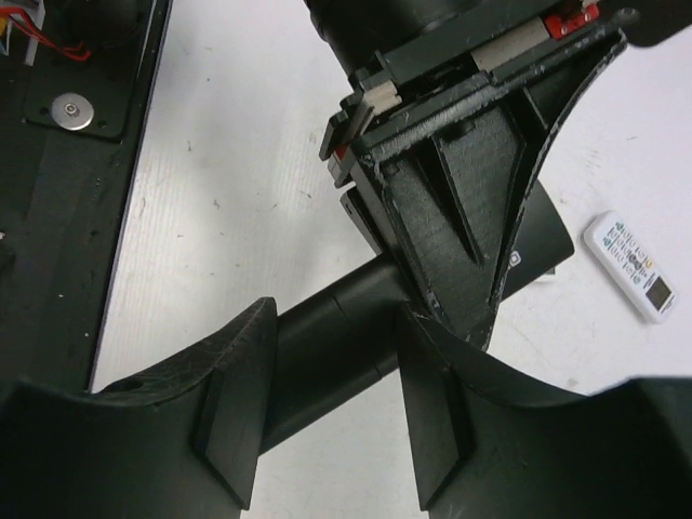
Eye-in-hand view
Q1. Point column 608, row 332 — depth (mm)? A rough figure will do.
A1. about 454 mm

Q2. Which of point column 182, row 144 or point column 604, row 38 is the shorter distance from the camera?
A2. point column 604, row 38

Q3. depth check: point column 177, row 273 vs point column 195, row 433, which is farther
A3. point column 177, row 273

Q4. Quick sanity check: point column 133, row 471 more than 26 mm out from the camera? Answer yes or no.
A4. yes

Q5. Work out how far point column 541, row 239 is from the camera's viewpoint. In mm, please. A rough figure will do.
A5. about 156 mm

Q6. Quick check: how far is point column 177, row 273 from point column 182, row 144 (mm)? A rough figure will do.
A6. about 107 mm

